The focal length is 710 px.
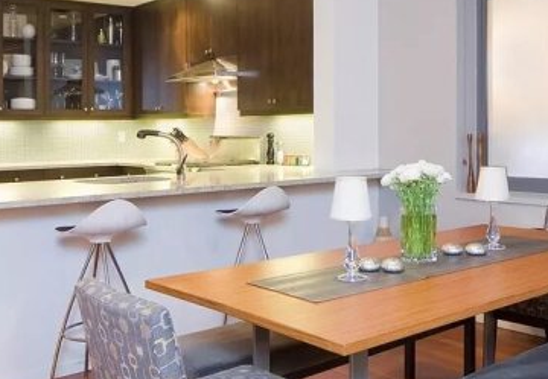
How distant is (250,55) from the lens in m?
5.57

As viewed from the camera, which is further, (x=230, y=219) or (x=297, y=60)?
(x=297, y=60)

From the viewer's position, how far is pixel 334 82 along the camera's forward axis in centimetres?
483

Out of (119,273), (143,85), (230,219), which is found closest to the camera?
(119,273)

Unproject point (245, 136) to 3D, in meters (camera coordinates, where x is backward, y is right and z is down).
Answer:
(-6.45, -0.26, -0.49)

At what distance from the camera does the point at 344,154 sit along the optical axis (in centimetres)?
492

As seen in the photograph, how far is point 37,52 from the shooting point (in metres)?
6.51

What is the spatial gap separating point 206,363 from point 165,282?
1.14 ft

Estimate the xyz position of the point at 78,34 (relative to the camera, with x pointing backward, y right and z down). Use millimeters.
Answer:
(-6769, -1886, -1504)

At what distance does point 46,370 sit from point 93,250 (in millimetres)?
672

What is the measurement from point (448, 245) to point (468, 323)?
65 centimetres

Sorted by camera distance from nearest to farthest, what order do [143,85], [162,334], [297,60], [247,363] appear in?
[162,334] < [247,363] < [297,60] < [143,85]

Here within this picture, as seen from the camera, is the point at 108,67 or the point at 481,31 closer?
the point at 481,31

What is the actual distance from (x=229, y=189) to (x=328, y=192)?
898mm

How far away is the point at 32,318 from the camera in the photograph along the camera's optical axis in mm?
3652

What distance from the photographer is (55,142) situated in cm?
704

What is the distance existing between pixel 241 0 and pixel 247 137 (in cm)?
133

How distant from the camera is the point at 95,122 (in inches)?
287

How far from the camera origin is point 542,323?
3.18m

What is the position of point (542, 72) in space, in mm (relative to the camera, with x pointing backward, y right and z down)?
(-4281, 1648, -722)

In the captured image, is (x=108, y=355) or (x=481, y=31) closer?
(x=108, y=355)

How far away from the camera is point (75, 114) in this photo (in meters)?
6.78

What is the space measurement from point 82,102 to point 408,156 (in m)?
3.44
